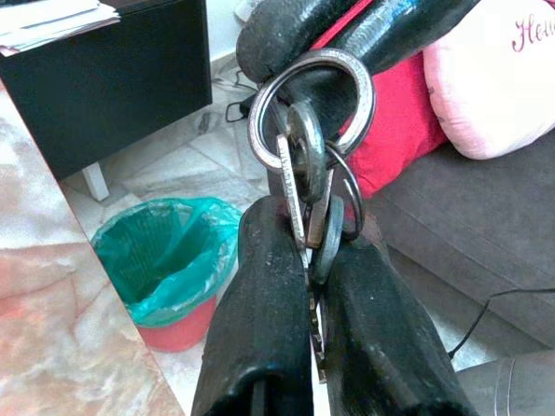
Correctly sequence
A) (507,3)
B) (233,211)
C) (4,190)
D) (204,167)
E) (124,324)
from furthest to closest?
1. (204,167)
2. (233,211)
3. (507,3)
4. (124,324)
5. (4,190)

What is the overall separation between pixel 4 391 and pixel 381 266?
301 millimetres

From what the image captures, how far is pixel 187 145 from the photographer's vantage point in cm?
130.7

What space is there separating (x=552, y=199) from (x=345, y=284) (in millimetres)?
723

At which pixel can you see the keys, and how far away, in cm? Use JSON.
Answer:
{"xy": [309, 187], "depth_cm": 7.1}

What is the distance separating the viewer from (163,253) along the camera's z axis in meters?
0.833

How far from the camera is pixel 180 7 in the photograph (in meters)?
0.868

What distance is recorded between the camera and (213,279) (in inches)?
27.07

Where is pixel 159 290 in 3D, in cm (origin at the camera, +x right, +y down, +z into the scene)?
(-21.0, 14.6, 65.6)

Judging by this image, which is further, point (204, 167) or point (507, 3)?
point (204, 167)

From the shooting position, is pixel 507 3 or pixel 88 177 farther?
pixel 88 177

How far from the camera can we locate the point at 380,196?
73.7cm

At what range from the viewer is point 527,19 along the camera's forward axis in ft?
1.966

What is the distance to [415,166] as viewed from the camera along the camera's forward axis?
0.699 metres

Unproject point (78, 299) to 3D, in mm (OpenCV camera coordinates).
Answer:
(-146, 67, 271)

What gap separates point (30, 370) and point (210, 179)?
959 millimetres

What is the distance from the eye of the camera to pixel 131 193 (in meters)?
1.130

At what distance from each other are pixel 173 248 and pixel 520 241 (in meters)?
0.676
